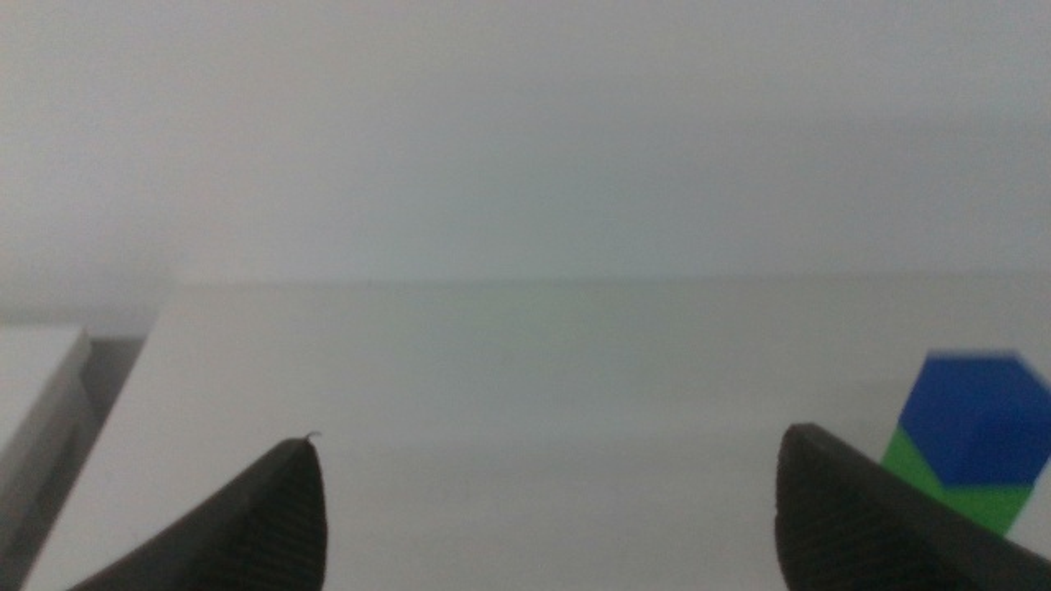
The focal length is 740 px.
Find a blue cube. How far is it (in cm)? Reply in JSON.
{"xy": [976, 416], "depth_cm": 35.9}
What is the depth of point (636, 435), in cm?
54.7
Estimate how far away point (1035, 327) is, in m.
0.701
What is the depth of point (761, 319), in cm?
69.0
